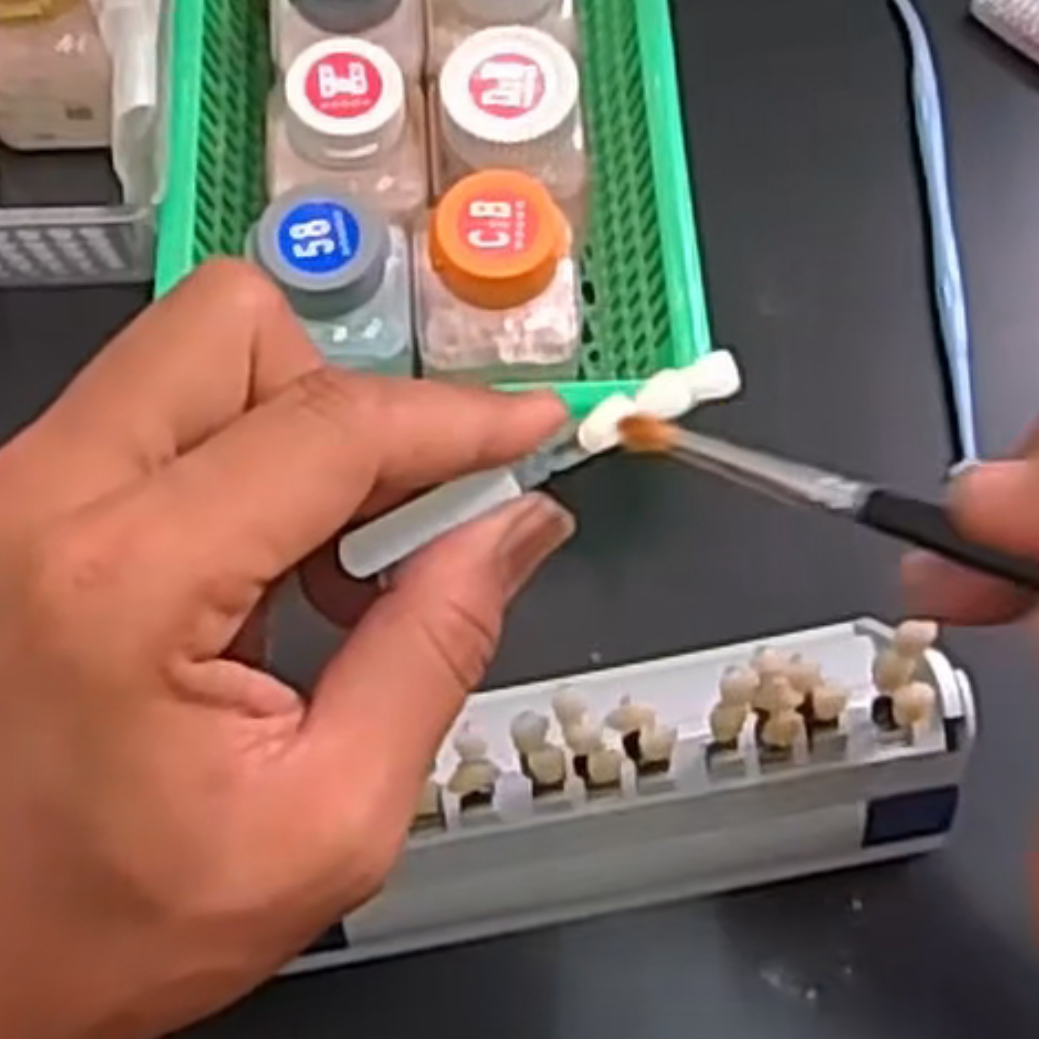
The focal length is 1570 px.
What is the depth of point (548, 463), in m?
0.27
